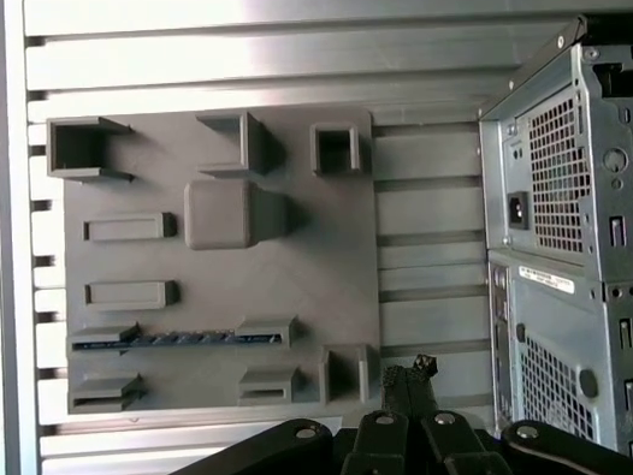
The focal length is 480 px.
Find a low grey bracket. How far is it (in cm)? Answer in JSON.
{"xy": [98, 395], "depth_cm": 30.4}
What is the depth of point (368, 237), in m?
0.34
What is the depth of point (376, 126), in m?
0.35
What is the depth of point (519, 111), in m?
0.29
